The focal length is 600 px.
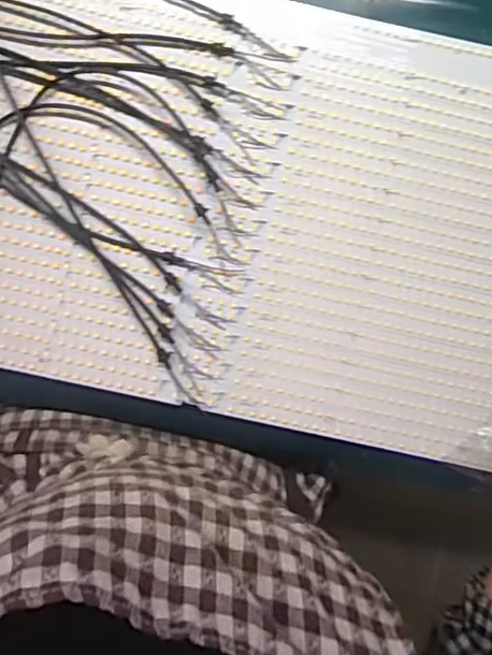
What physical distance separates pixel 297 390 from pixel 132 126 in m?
0.190

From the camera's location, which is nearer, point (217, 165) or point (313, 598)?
point (313, 598)

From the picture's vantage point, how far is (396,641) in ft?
1.033

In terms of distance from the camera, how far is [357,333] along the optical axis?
1.259 ft

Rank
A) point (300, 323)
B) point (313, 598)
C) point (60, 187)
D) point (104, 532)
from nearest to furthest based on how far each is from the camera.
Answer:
point (104, 532) < point (313, 598) < point (60, 187) < point (300, 323)

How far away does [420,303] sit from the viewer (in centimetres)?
38.3

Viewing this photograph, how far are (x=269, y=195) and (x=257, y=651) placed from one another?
22.1cm

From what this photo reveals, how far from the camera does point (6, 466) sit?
0.421 m

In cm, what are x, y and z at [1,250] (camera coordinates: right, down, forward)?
(-14.6, -4.7, 35.4)

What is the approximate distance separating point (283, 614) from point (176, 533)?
57mm

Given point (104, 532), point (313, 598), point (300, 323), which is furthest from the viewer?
point (300, 323)

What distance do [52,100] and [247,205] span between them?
132 millimetres

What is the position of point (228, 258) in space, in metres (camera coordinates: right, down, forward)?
(-0.011, -0.044, 0.364)

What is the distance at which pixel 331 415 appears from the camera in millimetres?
395

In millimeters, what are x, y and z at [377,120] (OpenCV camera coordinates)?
(80, -126, 352)

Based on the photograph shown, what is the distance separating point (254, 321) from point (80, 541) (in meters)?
0.161

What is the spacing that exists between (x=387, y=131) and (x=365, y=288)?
0.097 meters

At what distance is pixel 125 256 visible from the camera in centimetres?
36.0

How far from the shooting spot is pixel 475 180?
0.366 m

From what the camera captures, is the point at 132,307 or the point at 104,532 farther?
the point at 132,307

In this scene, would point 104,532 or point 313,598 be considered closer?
point 104,532

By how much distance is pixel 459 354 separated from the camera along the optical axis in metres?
0.393

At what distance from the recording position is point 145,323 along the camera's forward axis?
367mm
